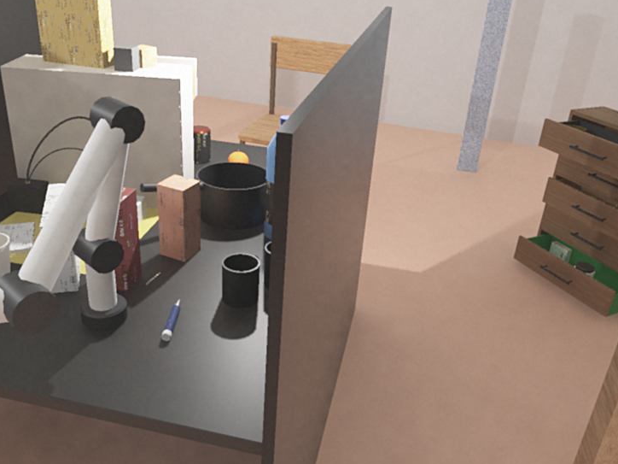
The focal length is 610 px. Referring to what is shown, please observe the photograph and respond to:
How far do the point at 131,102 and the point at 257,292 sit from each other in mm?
623

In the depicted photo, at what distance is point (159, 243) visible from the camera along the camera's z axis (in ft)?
4.92

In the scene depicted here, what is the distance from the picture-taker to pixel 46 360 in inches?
42.67

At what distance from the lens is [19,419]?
178.0 centimetres

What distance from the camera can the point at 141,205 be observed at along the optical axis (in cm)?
157.9

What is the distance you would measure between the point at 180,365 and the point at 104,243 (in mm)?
262

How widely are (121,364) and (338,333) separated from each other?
2.713ft

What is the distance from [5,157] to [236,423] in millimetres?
1353

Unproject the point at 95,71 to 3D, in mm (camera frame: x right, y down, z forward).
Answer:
(-538, -404, 1517)

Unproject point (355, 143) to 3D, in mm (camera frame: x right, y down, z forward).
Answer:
(109, -209, 1431)

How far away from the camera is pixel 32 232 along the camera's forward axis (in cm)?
147.2

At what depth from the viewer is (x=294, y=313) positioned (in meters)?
0.92

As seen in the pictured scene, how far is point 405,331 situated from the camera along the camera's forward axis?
2.31 m

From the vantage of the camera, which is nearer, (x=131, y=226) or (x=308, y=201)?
(x=308, y=201)

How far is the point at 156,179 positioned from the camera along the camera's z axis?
162.9 centimetres

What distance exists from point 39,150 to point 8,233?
25.7 centimetres

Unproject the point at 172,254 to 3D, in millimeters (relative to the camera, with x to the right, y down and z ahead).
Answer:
(-322, 53, 1431)

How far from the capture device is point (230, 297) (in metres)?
1.27

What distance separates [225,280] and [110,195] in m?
0.30
